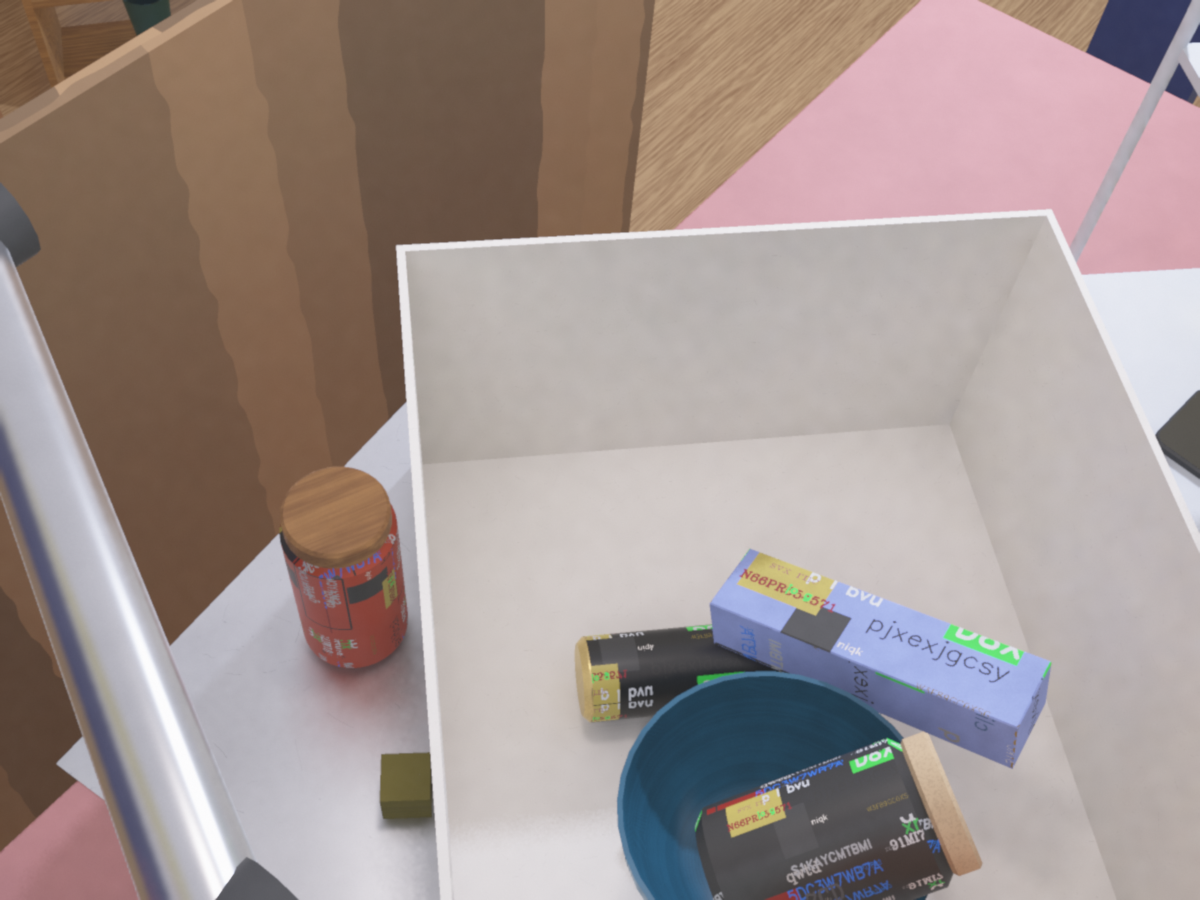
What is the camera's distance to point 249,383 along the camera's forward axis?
1.337 meters

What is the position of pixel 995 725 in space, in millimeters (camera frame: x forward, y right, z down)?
(712, 211, 147)

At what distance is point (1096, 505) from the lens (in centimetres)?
78.6

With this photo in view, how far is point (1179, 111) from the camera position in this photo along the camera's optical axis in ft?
4.026

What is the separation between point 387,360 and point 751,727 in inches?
34.36

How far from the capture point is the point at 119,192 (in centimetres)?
104.6

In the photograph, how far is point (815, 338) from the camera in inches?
35.01

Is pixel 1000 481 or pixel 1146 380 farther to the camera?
pixel 1146 380

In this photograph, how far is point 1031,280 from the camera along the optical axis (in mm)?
847

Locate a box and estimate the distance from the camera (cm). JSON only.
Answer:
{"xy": [883, 655], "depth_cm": 74.8}

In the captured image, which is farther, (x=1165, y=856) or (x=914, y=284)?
(x=914, y=284)

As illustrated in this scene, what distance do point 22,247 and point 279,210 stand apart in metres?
0.558

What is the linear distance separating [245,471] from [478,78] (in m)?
0.479

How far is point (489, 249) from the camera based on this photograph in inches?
30.63

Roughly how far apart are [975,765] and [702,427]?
0.293m

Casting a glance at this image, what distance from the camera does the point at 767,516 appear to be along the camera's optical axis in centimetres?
93.9

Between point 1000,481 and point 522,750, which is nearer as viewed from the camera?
point 522,750

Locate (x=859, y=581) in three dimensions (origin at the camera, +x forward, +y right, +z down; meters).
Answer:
(0.913, 0.177, 0.090)
